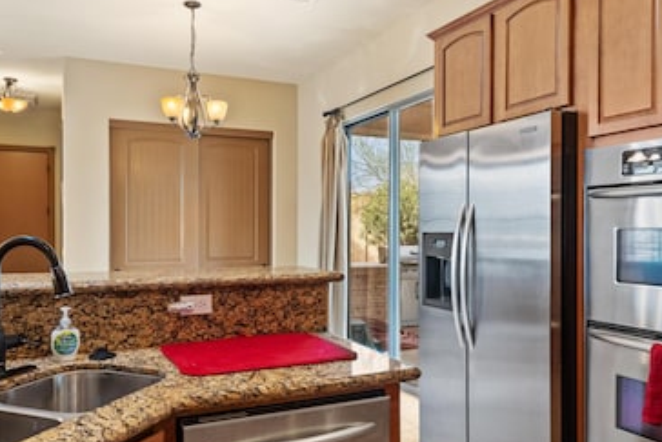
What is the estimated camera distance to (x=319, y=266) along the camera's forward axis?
4.92 metres

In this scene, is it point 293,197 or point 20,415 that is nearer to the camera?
point 20,415

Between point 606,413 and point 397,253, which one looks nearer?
point 606,413

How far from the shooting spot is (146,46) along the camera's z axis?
4.50 meters

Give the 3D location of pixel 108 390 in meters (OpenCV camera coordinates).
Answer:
(-0.62, 0.47, 1.54)

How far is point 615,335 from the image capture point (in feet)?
7.03

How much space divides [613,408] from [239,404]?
59.0 inches

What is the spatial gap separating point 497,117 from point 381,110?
1.68 meters

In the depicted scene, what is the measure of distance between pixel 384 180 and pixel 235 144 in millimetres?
1730

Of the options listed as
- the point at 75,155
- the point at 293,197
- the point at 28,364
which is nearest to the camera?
the point at 28,364

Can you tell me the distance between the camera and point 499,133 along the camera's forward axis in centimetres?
252

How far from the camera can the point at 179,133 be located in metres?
5.25

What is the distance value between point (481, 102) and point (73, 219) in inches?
133

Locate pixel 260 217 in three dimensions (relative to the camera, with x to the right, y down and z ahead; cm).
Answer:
(-69, -2, 560)

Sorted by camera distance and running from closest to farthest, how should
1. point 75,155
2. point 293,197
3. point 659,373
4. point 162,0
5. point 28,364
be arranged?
point 28,364
point 659,373
point 162,0
point 75,155
point 293,197

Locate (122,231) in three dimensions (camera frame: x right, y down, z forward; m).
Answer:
(-1.83, 0.10, 4.98)

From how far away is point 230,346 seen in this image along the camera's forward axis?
1780 millimetres

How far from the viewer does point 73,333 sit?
1.59 metres

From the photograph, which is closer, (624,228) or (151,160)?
(624,228)

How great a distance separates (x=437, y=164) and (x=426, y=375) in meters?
1.06

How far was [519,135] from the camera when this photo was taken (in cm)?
242

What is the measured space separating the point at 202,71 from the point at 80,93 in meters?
1.06

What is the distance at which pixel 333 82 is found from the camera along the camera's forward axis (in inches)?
196
